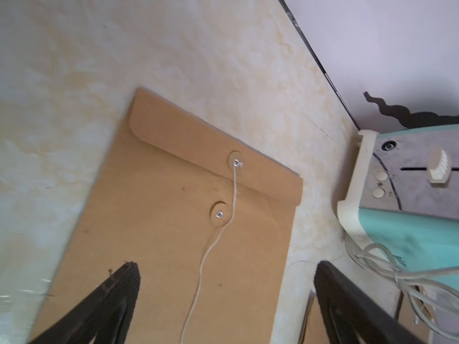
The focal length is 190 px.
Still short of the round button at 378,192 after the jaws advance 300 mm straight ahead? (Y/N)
N.

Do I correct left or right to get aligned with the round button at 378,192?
right

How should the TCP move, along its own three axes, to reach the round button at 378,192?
Right by 217 mm, down by 67 mm and forward by 164 mm.

